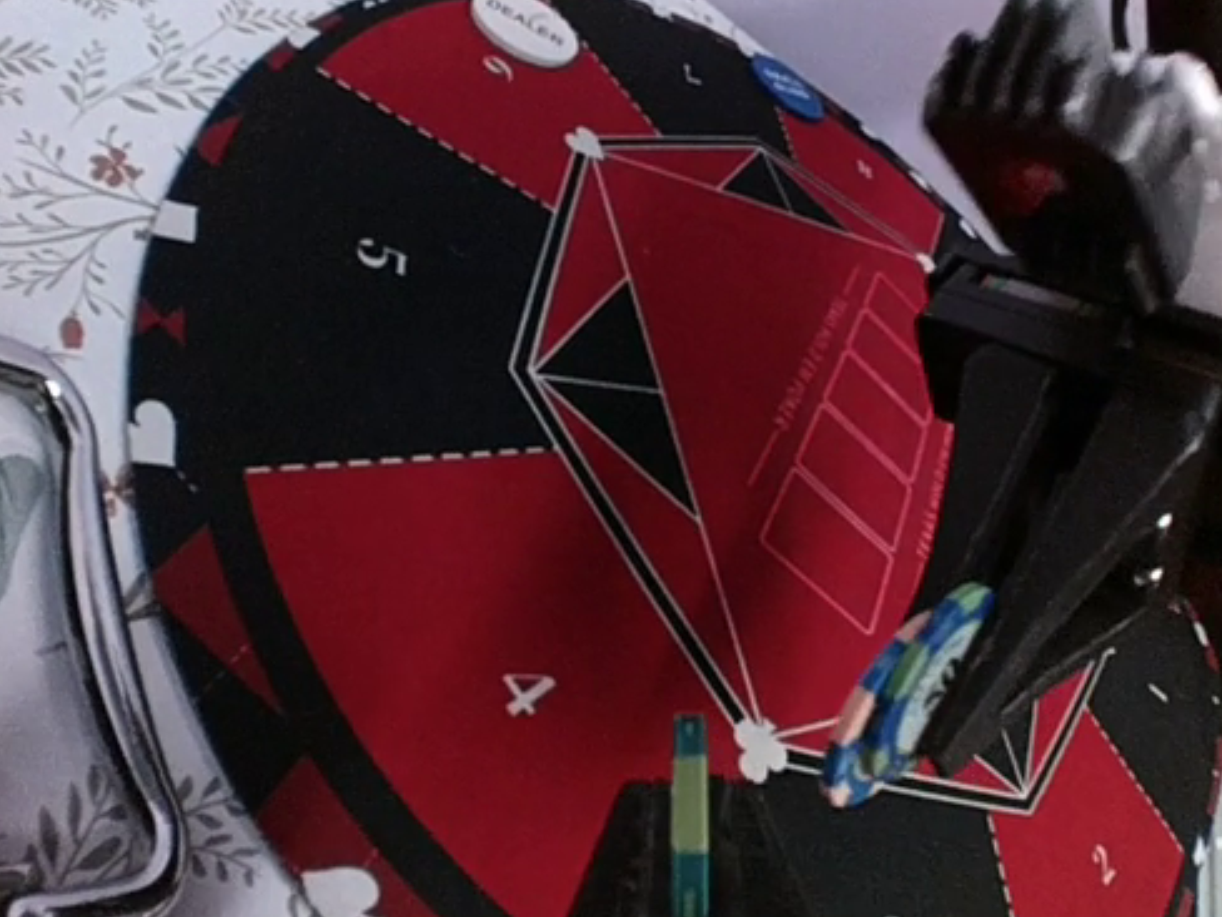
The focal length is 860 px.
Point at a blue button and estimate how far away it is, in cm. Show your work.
Pixel: (780, 78)
Edge pixels: (753, 60), (823, 116)
Span in pixels = √((823 - 753)² + (116 - 60)²) = 90 px
Real span ≈ 4.9 cm
Distance = focal length × real span / span in pixels = 860 × 4.9 / 90 = 46.8 cm
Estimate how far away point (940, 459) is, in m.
0.320
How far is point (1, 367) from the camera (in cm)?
12.1
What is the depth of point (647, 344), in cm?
25.3
